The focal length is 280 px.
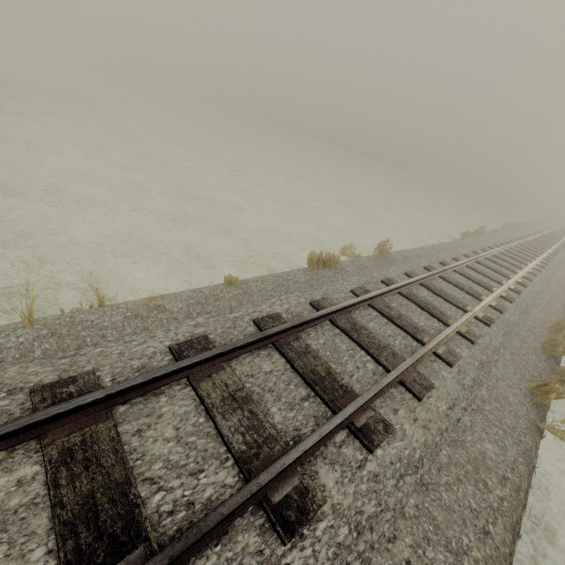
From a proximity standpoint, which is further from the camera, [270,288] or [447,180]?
[447,180]

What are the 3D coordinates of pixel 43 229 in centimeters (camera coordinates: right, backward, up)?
(-622, -736, 137)

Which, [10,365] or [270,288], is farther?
[270,288]

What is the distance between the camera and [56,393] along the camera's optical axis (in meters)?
2.88

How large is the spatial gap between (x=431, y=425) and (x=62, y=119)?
2209 centimetres

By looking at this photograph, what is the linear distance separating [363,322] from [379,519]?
3.29 m

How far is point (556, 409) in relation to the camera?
22.9ft

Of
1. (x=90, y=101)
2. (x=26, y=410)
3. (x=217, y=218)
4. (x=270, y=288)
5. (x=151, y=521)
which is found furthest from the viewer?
(x=90, y=101)

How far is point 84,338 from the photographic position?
3742mm

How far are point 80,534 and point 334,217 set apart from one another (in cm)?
1592

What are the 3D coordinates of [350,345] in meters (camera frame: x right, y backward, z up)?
(1.18, -4.95, -1.11)

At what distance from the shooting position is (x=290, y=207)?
15.6m

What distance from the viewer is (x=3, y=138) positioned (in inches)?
451

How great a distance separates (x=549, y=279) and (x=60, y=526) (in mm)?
18344

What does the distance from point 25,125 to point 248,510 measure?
1871 centimetres

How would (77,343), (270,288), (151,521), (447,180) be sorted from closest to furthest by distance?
(151,521), (77,343), (270,288), (447,180)

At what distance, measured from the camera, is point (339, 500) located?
285cm

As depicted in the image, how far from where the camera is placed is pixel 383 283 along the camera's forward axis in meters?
7.47

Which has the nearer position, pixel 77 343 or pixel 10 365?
pixel 10 365

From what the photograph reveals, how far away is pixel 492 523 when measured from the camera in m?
3.27

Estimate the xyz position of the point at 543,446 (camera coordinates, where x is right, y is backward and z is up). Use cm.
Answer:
(522, -565, -328)

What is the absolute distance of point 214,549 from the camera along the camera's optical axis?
2.29 m
